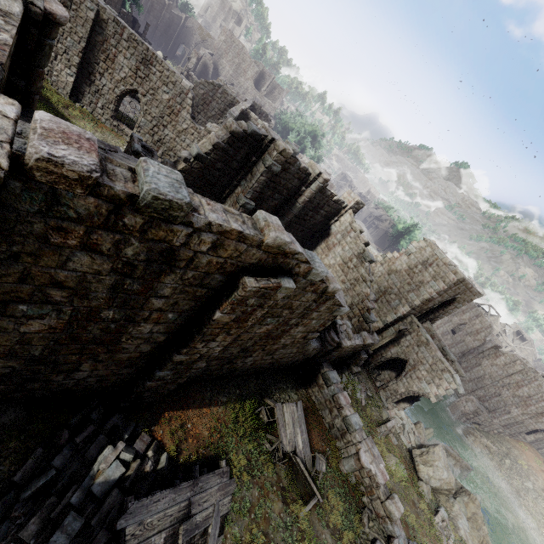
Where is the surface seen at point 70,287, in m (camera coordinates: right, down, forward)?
(-3.20, 0.25, 4.33)

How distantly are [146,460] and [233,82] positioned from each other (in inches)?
3244

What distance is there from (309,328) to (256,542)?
270 inches

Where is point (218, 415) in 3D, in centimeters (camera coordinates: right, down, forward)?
(-206, 555, 1054)

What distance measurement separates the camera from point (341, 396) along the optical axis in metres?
13.8

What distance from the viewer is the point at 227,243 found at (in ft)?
16.0

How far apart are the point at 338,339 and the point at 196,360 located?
27.8 feet

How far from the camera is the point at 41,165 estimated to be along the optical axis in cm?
277

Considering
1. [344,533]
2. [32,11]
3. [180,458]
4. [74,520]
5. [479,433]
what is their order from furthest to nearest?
[479,433], [344,533], [180,458], [74,520], [32,11]

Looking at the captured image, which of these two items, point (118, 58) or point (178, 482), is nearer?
point (178, 482)

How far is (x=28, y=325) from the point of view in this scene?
15.4 feet

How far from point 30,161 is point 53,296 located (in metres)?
2.45

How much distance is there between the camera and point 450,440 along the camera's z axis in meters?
30.6

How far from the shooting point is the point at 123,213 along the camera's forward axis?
363cm

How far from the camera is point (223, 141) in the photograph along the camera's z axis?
13258 millimetres

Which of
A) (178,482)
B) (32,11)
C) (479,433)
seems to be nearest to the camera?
(32,11)

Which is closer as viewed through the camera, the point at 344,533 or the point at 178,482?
the point at 178,482

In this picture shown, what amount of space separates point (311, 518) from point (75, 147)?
13223 mm

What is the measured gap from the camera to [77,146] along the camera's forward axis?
304cm

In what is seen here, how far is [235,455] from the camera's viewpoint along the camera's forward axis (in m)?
9.86

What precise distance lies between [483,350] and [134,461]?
165 feet

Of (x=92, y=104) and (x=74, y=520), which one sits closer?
(x=74, y=520)

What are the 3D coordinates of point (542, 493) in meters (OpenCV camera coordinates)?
(30.96, 25.32, 31.11)
